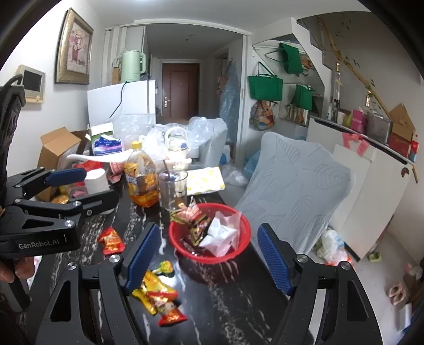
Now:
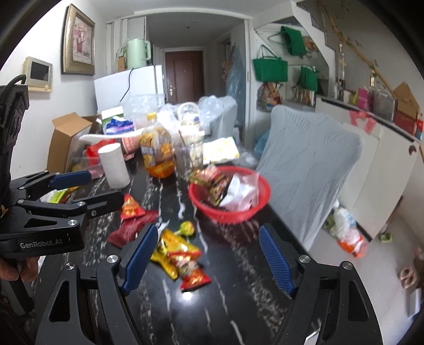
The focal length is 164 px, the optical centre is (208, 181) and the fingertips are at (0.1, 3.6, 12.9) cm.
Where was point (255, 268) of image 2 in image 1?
[229, 309]
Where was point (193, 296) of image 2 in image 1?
[170, 331]
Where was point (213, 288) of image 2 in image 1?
[189, 325]
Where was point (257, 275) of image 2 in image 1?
[231, 315]
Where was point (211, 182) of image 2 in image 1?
[191, 222]
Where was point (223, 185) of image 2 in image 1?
[203, 226]
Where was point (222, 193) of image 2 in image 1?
[202, 233]
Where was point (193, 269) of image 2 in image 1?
[169, 309]
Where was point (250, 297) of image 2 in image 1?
[223, 335]
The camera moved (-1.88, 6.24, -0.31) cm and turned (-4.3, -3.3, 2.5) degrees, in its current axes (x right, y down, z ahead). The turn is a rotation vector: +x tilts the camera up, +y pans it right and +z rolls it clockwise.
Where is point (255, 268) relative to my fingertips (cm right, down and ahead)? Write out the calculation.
Match in image 1: (229, 309)
Lens distortion: too large to triangulate
Depth by eye ~ 24.8 cm
Right of the camera ~ 8.1 cm
Down from the camera ~ 15.2 cm
From the fingertips = (right, down, depth) - fingertips = (8.1, 15.2, 24.8) - (0.1, 3.6, 12.9) = (8.0, 11.6, 11.9) cm
Between the fingers? no
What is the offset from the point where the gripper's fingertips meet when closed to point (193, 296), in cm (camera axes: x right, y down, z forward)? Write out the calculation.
Match in image 1: (170, 331)
Lens distortion: too large to triangulate
Depth by eye ~ 21.0 cm
Right of the camera ~ -2.3 cm
Down from the camera ~ 18.1 cm
From the fingertips = (right, down, depth) - fingertips = (-2.3, 18.1, 21.0) - (0.1, 3.6, 12.9) = (-2.4, 14.5, 8.1) cm
Between the fingers? no
